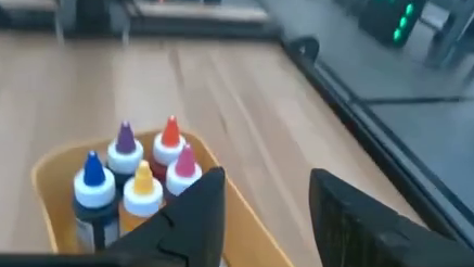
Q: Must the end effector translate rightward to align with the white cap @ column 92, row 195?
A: Nope.
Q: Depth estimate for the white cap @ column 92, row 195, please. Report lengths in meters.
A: 0.239 meters.
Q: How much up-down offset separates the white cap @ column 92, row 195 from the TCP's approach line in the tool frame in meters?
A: 0.069 meters down in the tool frame.
